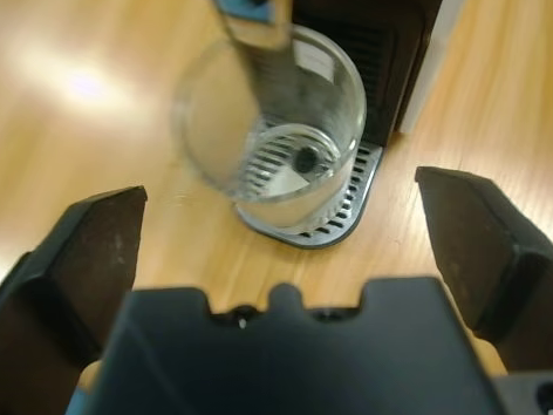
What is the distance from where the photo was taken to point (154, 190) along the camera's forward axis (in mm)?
254

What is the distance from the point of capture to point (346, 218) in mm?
200

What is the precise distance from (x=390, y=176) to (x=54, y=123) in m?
0.263

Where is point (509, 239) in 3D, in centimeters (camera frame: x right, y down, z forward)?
(5.0, 0.7, 7.3)

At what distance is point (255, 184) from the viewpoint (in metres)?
0.214

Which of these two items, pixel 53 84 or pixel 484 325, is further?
pixel 53 84

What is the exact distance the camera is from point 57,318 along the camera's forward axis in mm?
77

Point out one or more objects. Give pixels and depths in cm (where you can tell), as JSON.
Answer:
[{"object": "metal drip grate", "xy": [359, 186], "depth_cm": 20.4}, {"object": "clear glass", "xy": [273, 131]}]

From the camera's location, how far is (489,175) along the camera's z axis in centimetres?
21.7

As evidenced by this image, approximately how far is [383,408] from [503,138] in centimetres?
23.3

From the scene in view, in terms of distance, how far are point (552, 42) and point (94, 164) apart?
1.104 feet

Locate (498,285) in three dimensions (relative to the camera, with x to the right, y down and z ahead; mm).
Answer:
(49, 17, 76)

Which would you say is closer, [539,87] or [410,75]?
[410,75]

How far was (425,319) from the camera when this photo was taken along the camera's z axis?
0.168ft

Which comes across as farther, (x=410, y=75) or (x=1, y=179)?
(x=1, y=179)

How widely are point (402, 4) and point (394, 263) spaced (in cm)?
14.7

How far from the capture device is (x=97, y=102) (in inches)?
11.04

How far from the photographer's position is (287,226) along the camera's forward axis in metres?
0.189
